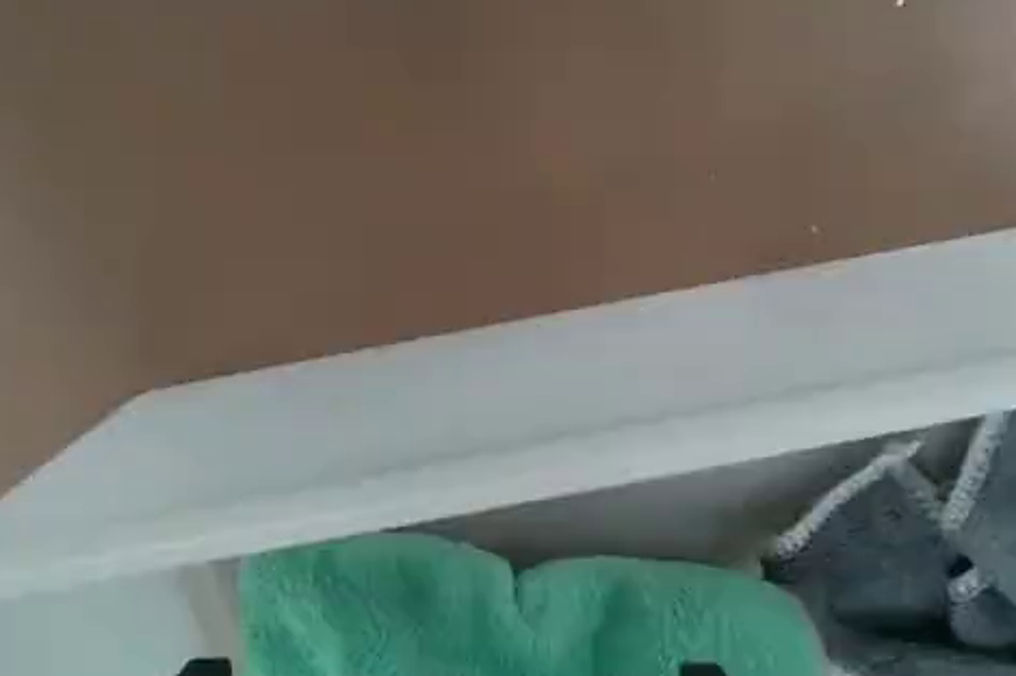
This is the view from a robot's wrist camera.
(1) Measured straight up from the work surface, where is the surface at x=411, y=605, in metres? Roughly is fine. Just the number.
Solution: 0.04
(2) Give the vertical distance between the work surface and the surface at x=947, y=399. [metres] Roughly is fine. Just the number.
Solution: 0.10
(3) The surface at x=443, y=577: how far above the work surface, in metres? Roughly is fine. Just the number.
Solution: 0.03
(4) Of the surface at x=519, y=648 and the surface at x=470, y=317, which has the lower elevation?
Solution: surface at x=470, y=317
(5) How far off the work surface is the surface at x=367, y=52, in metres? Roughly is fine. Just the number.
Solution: 0.00
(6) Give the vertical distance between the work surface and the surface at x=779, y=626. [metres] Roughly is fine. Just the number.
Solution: 0.03
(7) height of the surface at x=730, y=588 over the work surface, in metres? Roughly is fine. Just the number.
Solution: 0.03
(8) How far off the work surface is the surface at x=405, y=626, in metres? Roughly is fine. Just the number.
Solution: 0.04
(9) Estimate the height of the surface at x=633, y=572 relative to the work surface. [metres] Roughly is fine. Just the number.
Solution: 0.03
